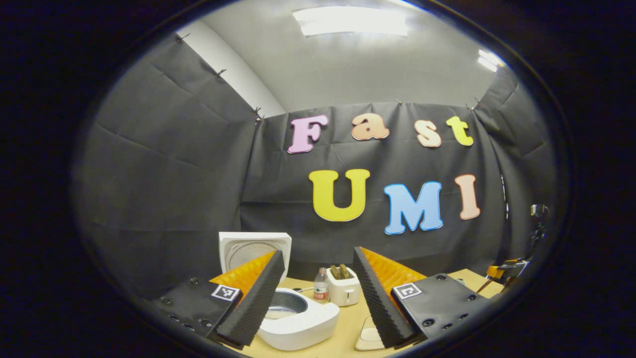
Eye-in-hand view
distance camera point 309,228
Measure in cm. No need to be exact. Number only. Answer: 88
Let me check the distance from point 235,187 to point 431,161. Measure in cm. No need to be exact. Number only. Answer: 135
Which is the more faraway one, point 285,182 or point 406,259? Answer: point 285,182
Of point 235,187 and point 429,134, which sits deeper in the scene? Answer: point 235,187
Work out how far point 431,161 is from the camera's viewpoint. Measure in cm. No need to be exact. Number only. Answer: 79
What is the depth value of point 206,90 in cm? No need to be exact. Number only. Answer: 67
What is the true 3D distance from point 406,259 to point 206,90 in cm? No need to be exact. Number only. Answer: 167
